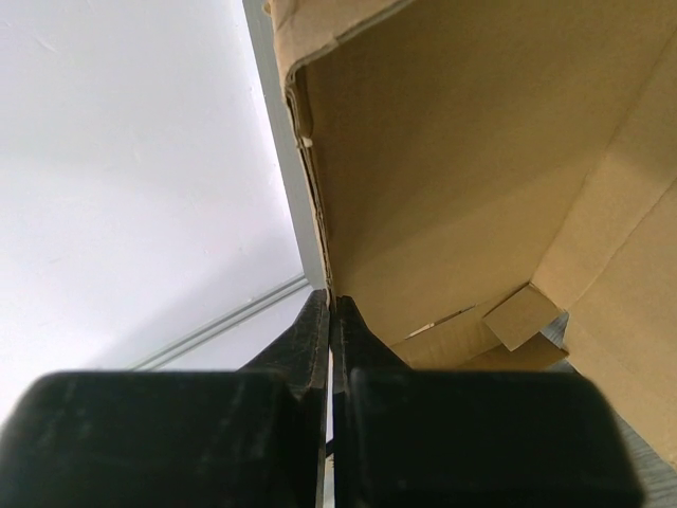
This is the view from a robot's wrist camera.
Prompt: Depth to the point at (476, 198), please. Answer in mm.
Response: 173 millimetres

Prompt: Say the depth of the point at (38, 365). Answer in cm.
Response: 75.6 centimetres

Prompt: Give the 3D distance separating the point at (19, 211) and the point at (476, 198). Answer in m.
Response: 0.594 metres

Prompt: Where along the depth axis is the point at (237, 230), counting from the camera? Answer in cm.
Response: 78.2 centimetres

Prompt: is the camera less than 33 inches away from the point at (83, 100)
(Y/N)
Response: Y

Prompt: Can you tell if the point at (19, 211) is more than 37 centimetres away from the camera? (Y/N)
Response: Y

